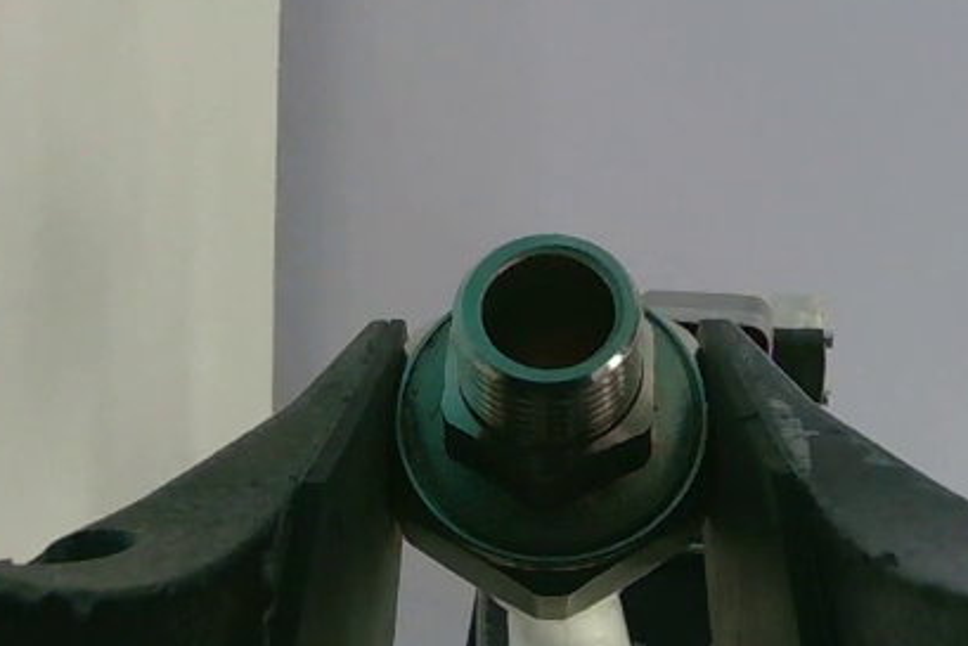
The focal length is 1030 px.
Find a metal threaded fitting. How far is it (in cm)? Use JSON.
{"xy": [550, 330], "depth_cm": 12.4}
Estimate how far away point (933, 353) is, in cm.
70.5
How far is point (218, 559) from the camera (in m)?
0.07
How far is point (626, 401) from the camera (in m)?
0.11
